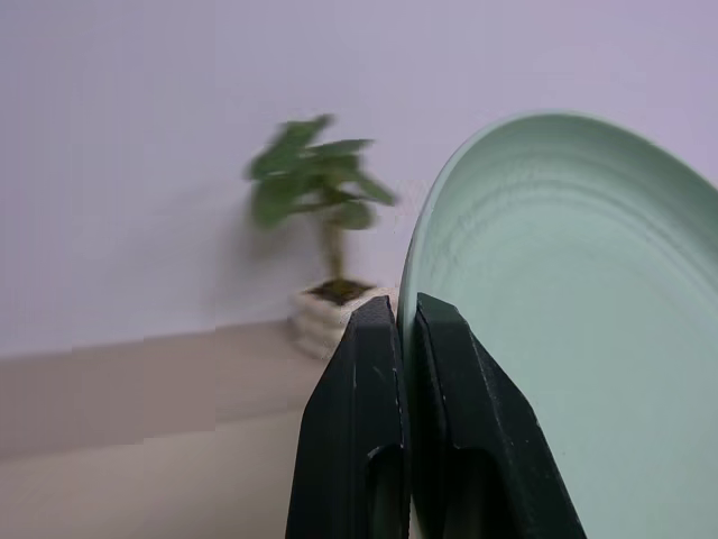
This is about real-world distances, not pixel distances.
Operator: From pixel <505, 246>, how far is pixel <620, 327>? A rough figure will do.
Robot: 52 millimetres
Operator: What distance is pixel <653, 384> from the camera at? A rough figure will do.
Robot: 148 millimetres
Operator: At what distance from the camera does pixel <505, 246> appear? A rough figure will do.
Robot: 143 millimetres
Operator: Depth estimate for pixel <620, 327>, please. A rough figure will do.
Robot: 154 millimetres
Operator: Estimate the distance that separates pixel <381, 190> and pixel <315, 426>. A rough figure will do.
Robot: 438 millimetres
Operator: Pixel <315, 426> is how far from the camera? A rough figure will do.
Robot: 64 millimetres
